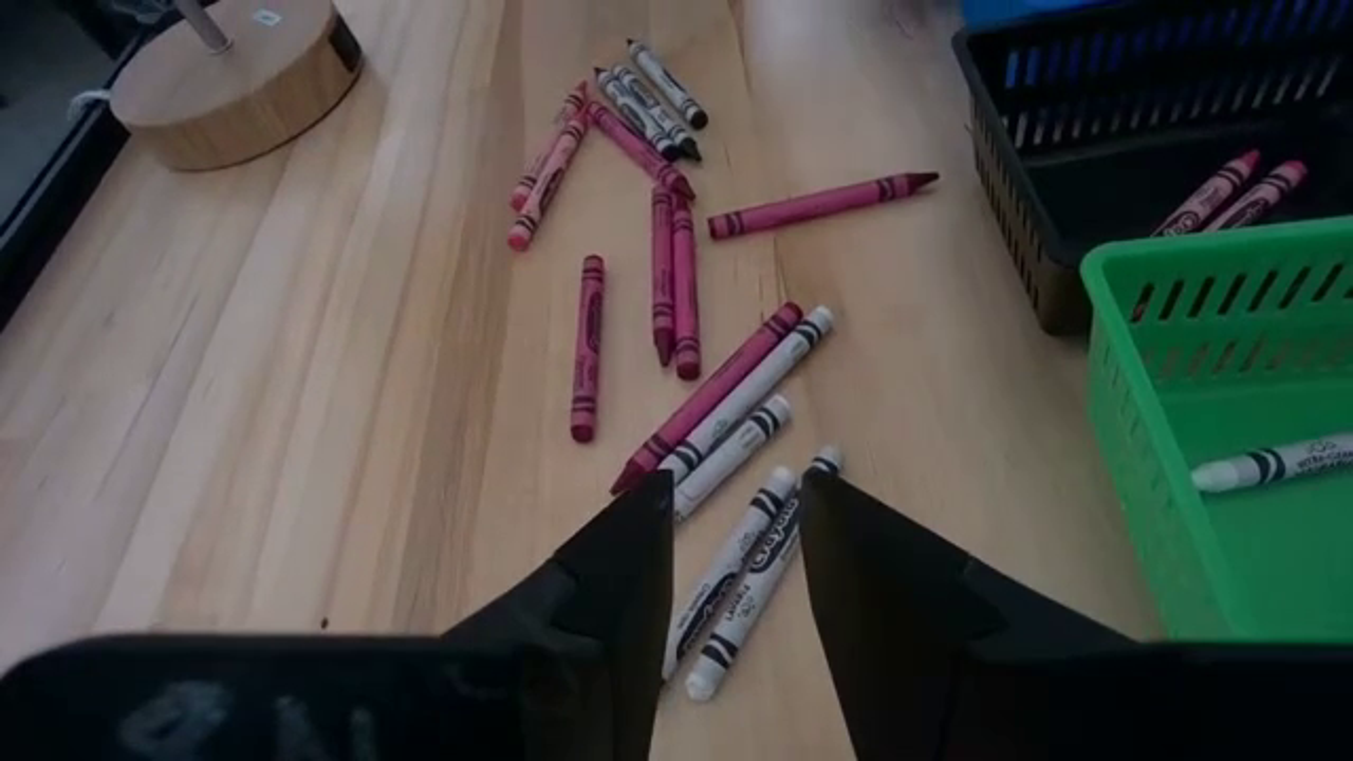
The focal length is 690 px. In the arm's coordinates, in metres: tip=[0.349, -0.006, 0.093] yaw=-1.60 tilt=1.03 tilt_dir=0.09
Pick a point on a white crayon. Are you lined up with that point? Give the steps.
White crayon: pixel (772, 559)
Going straight down, the gripper lands at: (793, 674)
Error right in the picture ≈ -0.002 m
Error up in the picture ≈ 0.029 m
Picture right, in the arm's axes = (cos(yaw), sin(yaw)) = (cos(-1.60), sin(-1.60)) = (-0.029, -1.000)
Picture up, in the arm's axes = (-sin(yaw), cos(yaw)) = (1.000, -0.029)
Move = error right * picture right + error up * picture up = -0.002 * (-0.029, -1.000) + 0.029 * (1.000, -0.029) = (0.029, 0.001) m
Target = tip + move = (0.349, -0.006) + (0.029, 0.001) = (0.378, -0.005) m
Length of the move = sqrt(0.029^2 + 0.001^2) = 0.029 m
Lined up (within 0.02 m)? 0.029 >= 0.02, so no
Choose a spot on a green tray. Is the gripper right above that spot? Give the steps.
Green tray: pixel (1222, 370)
Going straight down, the gripper lands at: (793, 674)
Error right in the picture ≈ 0.132 m
Error up in the picture ≈ 0.071 m
Picture right, in the arm's axes = (cos(yaw), sin(yaw)) = (cos(-1.60), sin(-1.60)) = (-0.029, -1.000)
Picture up, in the arm's axes = (-sin(yaw), cos(yaw)) = (1.000, -0.029)
Move = error right * picture right + error up * picture up = 0.132 * (-0.029, -1.000) + 0.071 * (1.000, -0.029) = (0.067, -0.134) m
Target = tip + move = (0.349, -0.006) + (0.067, -0.134) = (0.416, -0.140) m
Length of the move = sqrt(0.067^2 + (-0.134)^2) = 0.150 m
Lined up (within 0.02 m)? 0.150 >= 0.02, so no
